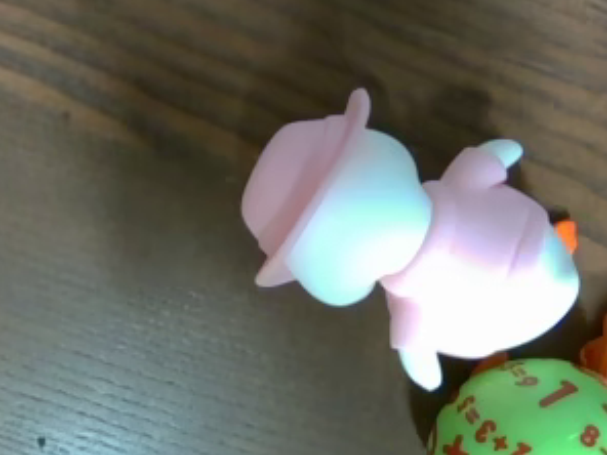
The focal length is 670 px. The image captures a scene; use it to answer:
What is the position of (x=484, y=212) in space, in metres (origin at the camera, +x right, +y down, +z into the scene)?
(0.051, -0.004, 0.193)

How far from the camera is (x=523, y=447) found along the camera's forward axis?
180mm

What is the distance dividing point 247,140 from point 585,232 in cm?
12.6

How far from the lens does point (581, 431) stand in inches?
7.07

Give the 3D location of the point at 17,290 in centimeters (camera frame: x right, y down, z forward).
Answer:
(-9.5, 2.1, 21.3)

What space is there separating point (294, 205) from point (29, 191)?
9.4cm

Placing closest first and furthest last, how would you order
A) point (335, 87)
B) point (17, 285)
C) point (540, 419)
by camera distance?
point (540, 419)
point (17, 285)
point (335, 87)

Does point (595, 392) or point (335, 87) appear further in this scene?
point (335, 87)

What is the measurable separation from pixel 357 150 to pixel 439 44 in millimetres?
81

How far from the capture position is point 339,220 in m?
0.180

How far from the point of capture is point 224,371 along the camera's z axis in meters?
0.223

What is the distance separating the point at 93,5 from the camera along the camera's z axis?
0.725 feet

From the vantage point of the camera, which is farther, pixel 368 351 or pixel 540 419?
pixel 368 351

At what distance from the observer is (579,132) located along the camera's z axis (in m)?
0.247

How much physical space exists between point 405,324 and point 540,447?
0.162 ft

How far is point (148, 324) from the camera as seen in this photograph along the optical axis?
0.721 ft

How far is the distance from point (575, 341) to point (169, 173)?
156 millimetres

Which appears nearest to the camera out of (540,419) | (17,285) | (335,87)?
(540,419)

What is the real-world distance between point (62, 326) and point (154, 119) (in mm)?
76

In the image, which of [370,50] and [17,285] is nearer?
[17,285]

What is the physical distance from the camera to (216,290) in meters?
0.224

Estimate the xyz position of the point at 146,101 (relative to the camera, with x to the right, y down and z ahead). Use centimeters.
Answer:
(-5.3, -4.2, 22.2)

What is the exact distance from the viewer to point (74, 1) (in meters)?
0.220
